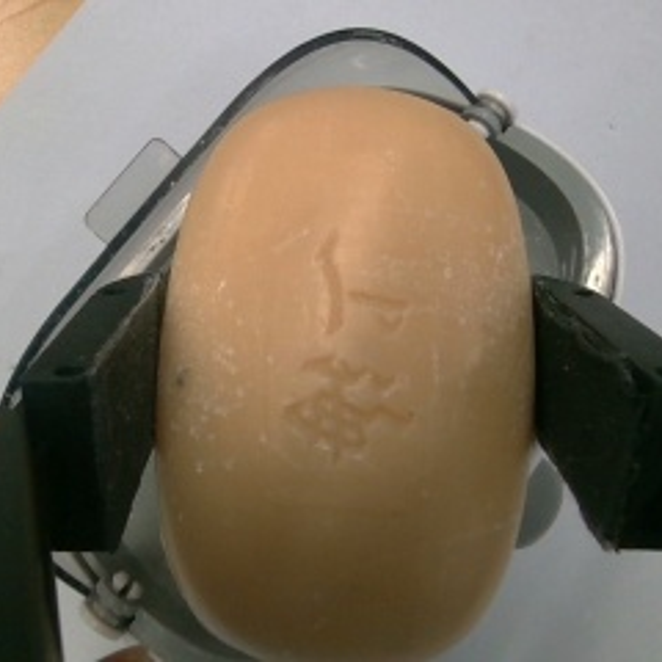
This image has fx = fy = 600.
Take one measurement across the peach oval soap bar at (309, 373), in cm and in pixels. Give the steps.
Physical span ≈ 5.6 cm
Edge pixels: (161, 373), (530, 373)
Apparent span = 530 − 161 = 369 px
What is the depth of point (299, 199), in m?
0.09
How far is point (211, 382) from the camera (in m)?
0.09
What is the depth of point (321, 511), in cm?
7.9
